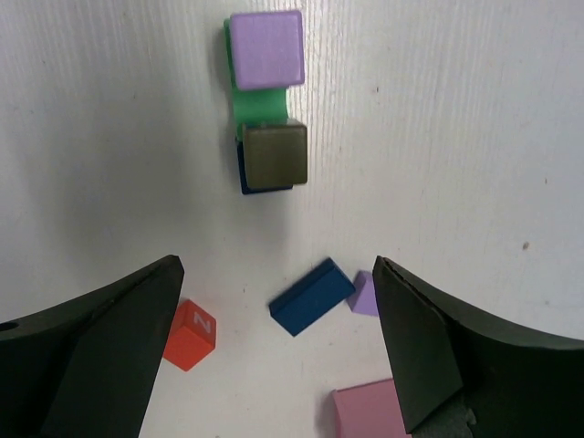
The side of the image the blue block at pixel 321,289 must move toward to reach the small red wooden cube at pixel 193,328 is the left.
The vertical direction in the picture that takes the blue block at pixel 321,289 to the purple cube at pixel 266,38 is up.
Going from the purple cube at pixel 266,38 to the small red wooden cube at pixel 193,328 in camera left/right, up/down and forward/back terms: 5.5 centimetres left, 14.6 centimetres down and 8.8 centimetres forward.
